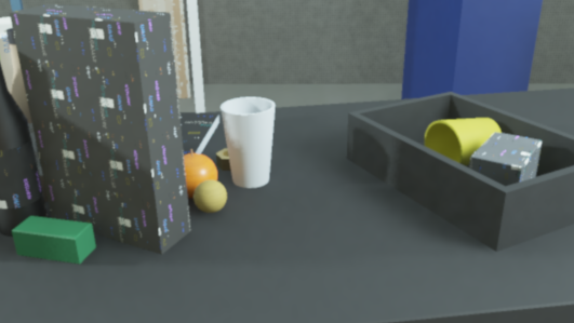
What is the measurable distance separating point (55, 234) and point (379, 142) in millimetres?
443

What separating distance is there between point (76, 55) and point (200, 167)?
22.5 cm

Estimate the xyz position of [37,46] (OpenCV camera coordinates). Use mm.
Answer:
(-274, -126, 628)

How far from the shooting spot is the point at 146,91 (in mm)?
589

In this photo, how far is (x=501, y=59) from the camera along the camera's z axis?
2.42 m

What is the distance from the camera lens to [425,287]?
60.6 cm

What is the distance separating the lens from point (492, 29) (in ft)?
7.73

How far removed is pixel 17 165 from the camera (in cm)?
67.2

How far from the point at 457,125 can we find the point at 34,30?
1.821 feet

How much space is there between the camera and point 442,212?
73.4 centimetres

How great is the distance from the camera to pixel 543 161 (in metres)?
0.82

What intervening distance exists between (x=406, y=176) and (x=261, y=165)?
19.8 centimetres

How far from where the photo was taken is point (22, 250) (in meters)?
0.66

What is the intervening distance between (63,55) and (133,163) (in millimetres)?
138

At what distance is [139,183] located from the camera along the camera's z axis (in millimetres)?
635

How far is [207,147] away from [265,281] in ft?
1.27

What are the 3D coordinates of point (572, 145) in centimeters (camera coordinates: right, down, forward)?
(36.9, -2.1, 77.3)

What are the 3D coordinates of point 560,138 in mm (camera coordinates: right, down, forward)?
(361, -30, 786)
